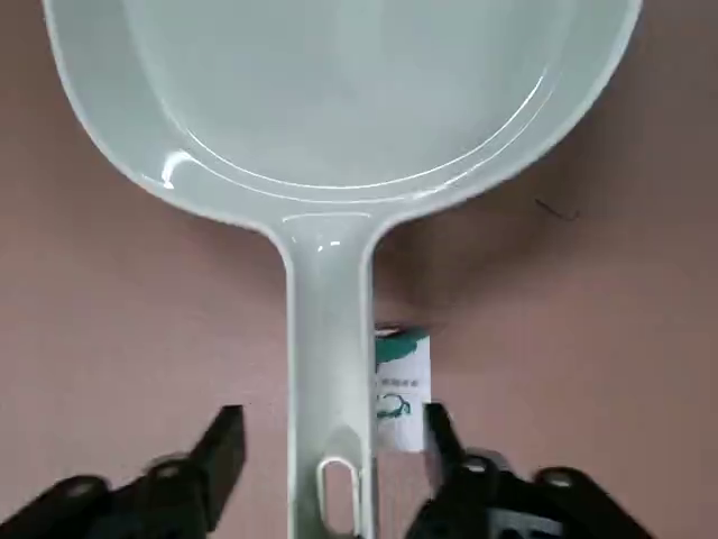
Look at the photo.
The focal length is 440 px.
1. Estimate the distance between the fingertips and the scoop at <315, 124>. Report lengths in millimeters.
131
